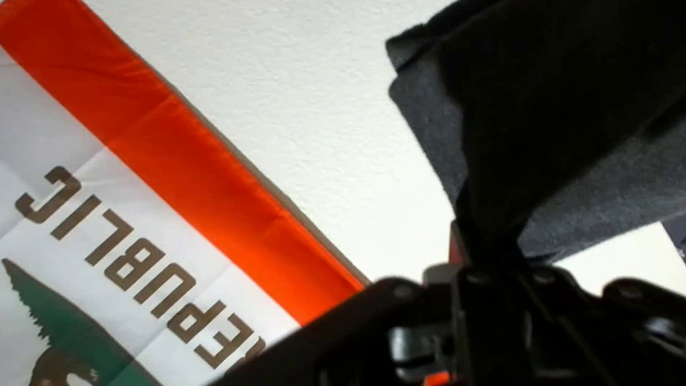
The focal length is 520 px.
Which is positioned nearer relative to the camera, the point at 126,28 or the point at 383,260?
the point at 126,28

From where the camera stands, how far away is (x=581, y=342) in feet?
0.30

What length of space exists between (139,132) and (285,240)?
0.871 ft

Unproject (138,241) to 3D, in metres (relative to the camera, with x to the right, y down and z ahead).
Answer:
(-0.296, 0.071, 0.788)

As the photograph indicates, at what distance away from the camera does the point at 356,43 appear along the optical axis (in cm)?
85.4

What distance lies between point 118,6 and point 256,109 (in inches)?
9.38

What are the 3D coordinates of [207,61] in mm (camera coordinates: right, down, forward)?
(-202, -199, 811)

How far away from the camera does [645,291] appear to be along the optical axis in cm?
11.4

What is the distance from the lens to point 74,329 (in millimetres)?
779

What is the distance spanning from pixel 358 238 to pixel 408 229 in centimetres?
8.9

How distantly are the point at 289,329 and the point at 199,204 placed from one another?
0.785 feet

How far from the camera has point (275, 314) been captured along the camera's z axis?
0.83 meters

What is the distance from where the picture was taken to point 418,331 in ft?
0.39

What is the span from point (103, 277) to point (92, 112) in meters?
0.24

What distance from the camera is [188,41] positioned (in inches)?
31.65

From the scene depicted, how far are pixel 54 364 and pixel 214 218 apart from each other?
11.73 inches

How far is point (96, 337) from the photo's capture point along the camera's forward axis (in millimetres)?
785

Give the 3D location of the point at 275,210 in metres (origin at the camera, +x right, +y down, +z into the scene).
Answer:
(-0.105, 0.028, 0.833)

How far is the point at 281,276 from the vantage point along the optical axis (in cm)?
83.3
